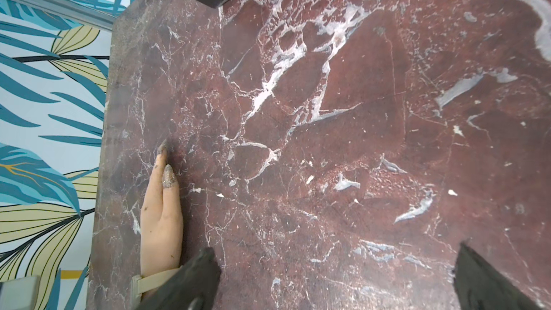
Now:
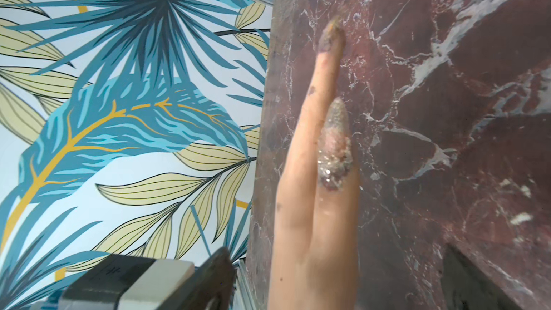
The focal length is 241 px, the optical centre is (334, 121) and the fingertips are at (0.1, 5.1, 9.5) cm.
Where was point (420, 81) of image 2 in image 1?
[257, 108]
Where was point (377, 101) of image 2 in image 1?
[230, 124]
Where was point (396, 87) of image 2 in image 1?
[243, 113]
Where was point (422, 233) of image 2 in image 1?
[266, 211]
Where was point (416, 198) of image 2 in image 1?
[261, 188]
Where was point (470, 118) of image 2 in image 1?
[285, 128]
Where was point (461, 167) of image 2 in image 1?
[283, 159]
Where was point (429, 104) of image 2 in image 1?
[264, 122]
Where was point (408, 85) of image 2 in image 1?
[250, 111]
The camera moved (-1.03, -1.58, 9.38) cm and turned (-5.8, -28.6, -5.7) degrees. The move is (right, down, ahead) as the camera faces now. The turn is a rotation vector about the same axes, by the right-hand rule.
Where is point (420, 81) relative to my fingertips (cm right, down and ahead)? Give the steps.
Same point in image 1: (257, 108)
Lens distortion: small
With the camera's turn undone = (257, 108) rotated by (5.8, 28.6, 5.7) degrees = (383, 82)
Shift in x = 383 - 420 = -37 px
Pixels from centre = 383 - 334 = 49 px
Depth = (focal length × move right - pixels from centre × move ahead) / shift = (241 × (-1.03) - 49 × 9.38) / (-37) = (-248.23 - 459.62) / (-37) = -707.85 / (-37) = 19.1 cm
Right of the camera ≈ 6.8 cm
Down from the camera ≈ -2.9 cm
Offset = (right, down, depth) - fingertips = (6.8, -2.9, 19.1) - (0.1, 5.1, 9.5) = (6.7, -8.0, 9.6) cm
Is that point where the fingertips would close? no
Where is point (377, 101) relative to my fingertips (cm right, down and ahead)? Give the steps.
Same point in image 1: (230, 124)
Lens distortion: small
With the camera's turn undone = (230, 124) rotated by (5.8, 28.6, 5.7) degrees = (357, 96)
Shift in x = 357 - 377 = -20 px
Pixels from centre = 357 - 334 = 23 px
Depth = (focal length × move right - pixels from centre × move ahead) / shift = (241 × (-1.03) - 23 × 9.38) / (-20) = (-248.23 - 215.74) / (-20) = -463.97 / (-20) = 23.2 cm
Right of the camera = (x - centre x) × depth / focal length = (377 - 334) × 23.2 / 241 = 4.1 cm
Down from the camera = (y - centre y) × depth / focal length = (101 - 121) × 23.2 / 241 = -1.9 cm
Offset = (right, down, depth) - fingertips = (4.1, -1.9, 23.2) - (0.1, 5.1, 9.5) = (4.0, -7.0, 13.7) cm
Is that point where the fingertips would close? no
